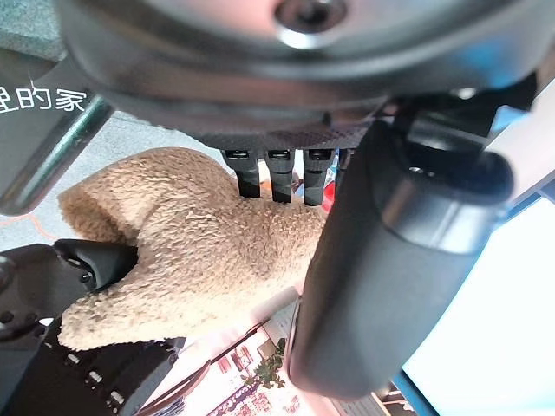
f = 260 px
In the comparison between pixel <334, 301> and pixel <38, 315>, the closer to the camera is pixel <334, 301>.
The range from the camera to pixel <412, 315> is 6 centimeters.
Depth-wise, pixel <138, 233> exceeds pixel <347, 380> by 5 centimeters.
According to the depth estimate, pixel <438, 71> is 5 centimeters from the camera.
